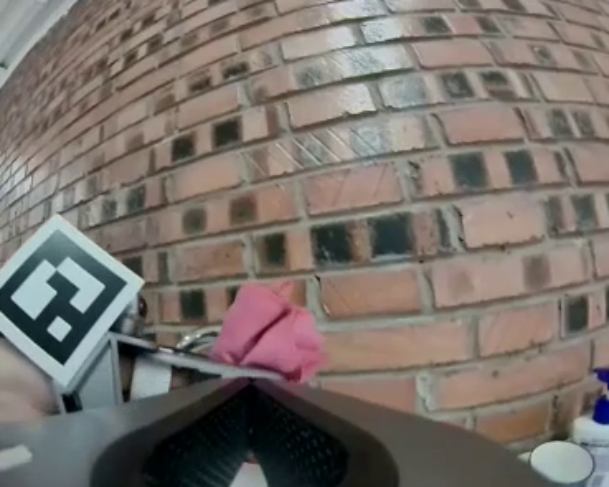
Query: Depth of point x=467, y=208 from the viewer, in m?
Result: Roughly 0.271 meters.
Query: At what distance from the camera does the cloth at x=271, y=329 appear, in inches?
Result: Roughly 6.7 inches.
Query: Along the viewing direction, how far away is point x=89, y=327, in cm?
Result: Roughly 8.1 centimeters.
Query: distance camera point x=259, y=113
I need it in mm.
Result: Roughly 329 millimeters.
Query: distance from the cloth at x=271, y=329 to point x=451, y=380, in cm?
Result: Roughly 23.0 centimeters.
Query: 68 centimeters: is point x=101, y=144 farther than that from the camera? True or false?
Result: False.
